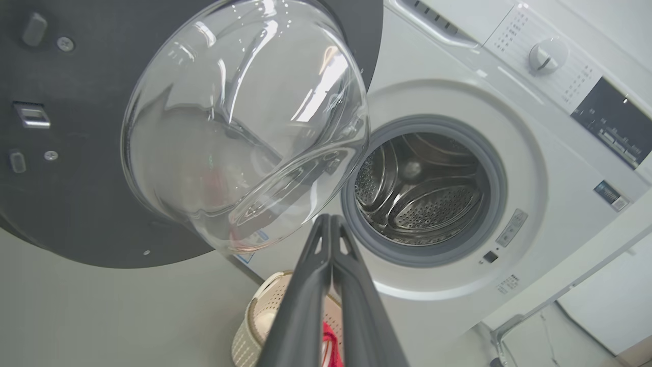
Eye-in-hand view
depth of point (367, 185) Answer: 22.4 inches
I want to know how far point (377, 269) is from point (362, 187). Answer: 7.9 inches
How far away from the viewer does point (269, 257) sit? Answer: 24.4 inches
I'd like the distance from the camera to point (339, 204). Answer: 21.8 inches
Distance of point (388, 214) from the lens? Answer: 22.7 inches
